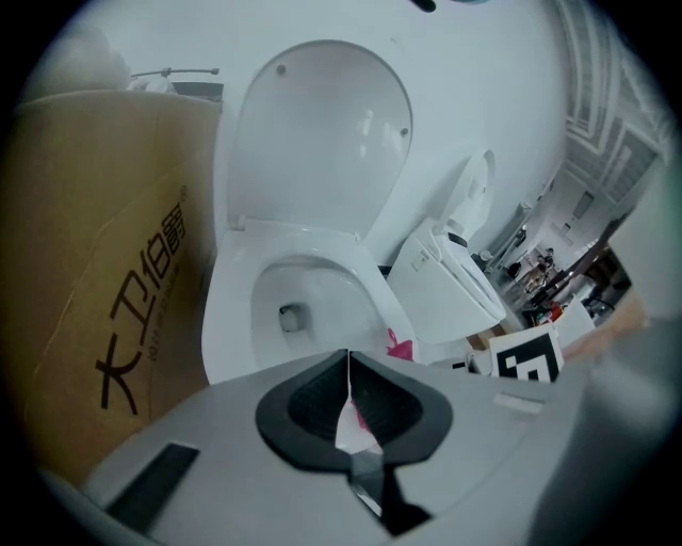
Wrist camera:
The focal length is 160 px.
the lid located at (320, 140) z distance from camera:
25.5 centimetres.
depth order the surface at (318, 291) vs the surface at (306, 235) - farther:
The surface at (318, 291).
more remote of the surface at (196, 231) and the surface at (455, 140):
The surface at (455, 140).
